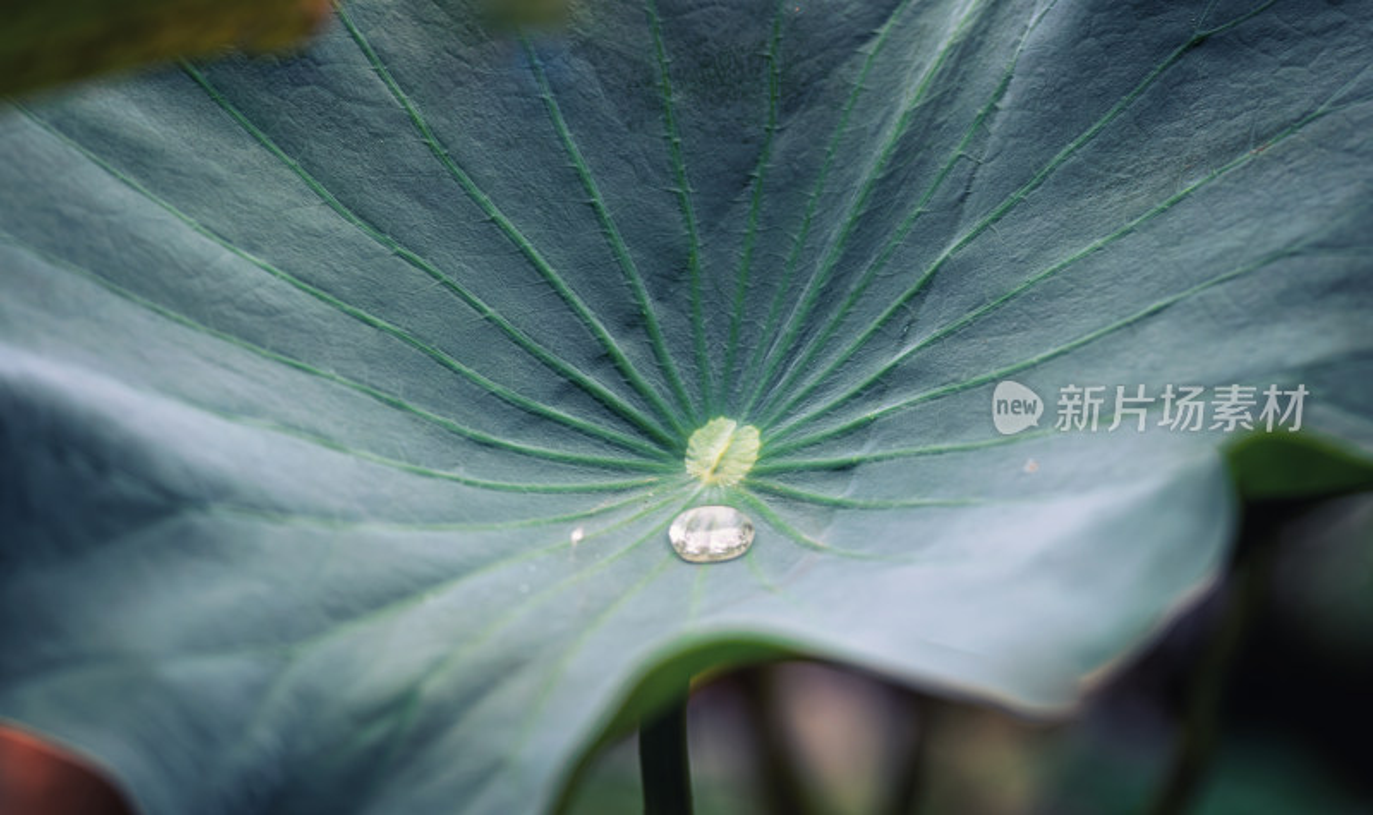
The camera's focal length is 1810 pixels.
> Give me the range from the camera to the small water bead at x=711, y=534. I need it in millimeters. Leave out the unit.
386
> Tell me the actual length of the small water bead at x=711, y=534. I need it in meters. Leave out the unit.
0.018
